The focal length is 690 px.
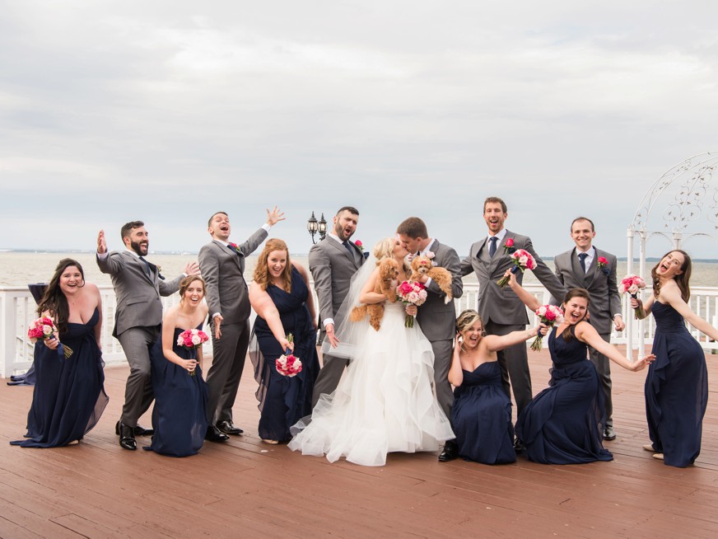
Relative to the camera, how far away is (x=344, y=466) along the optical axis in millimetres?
4186

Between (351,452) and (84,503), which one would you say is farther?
(351,452)

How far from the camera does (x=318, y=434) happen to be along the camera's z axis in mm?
4544

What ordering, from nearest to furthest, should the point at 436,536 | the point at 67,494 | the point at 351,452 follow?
the point at 436,536 → the point at 67,494 → the point at 351,452

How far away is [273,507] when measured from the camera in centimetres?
342

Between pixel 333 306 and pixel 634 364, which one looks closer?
pixel 634 364

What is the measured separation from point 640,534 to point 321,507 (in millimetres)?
1471

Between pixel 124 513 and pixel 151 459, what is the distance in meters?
1.06

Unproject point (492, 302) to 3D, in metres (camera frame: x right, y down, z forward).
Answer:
(0.91, 0.22, 4.72)

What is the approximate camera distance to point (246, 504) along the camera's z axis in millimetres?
3455

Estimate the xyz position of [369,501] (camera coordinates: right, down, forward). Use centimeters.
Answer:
(5, 117, 351)

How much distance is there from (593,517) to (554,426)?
3.51 feet

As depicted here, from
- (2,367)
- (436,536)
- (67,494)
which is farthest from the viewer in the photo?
(2,367)

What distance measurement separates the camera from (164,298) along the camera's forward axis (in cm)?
912

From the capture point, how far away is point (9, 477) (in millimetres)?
3928

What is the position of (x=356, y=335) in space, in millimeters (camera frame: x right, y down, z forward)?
(-13, 442, 4622)

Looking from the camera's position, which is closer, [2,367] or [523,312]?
[523,312]

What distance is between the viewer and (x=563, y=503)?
135 inches

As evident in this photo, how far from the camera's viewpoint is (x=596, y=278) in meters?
4.89

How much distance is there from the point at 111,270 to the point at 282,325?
1.20 m

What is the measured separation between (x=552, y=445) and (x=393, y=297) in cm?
135

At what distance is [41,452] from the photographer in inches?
178

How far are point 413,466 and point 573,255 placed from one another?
1974 mm
